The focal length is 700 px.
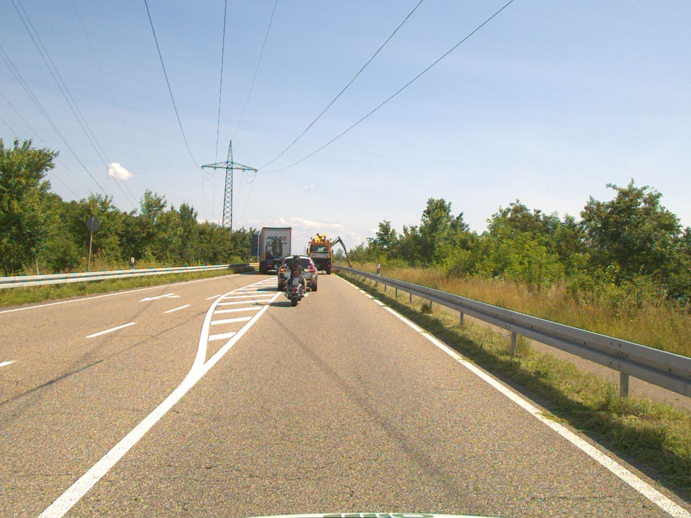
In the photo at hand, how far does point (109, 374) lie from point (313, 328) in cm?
679

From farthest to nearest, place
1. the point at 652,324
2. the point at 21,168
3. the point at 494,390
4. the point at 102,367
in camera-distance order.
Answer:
the point at 21,168 > the point at 652,324 > the point at 102,367 > the point at 494,390

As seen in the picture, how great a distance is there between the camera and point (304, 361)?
10.5 metres

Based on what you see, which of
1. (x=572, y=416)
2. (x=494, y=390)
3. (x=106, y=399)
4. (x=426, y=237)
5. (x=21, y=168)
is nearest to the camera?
(x=572, y=416)

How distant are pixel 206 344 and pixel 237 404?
5.11 meters

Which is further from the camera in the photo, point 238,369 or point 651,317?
point 651,317

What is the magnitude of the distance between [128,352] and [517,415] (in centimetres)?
653

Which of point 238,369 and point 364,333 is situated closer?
point 238,369

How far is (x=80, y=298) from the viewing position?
23550mm

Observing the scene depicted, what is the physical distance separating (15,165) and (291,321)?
735 inches

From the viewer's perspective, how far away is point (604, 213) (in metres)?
38.0

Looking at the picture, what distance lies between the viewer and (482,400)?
7.69 metres

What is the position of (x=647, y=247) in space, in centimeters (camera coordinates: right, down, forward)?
(1420, -53, 3284)

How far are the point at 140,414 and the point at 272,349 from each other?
5139 millimetres

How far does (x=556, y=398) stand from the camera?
7804 millimetres

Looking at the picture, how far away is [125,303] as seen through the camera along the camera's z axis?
867 inches

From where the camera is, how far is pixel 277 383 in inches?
345

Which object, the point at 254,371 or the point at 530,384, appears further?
the point at 254,371

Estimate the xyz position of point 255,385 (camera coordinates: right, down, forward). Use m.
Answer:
(-1.08, 1.45, 8.37)

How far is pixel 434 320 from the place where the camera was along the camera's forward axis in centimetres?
1660

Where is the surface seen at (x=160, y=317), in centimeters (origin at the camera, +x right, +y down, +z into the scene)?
(-464, 139, 1750)

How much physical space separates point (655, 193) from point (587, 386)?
32.9m

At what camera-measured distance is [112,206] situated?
52017mm
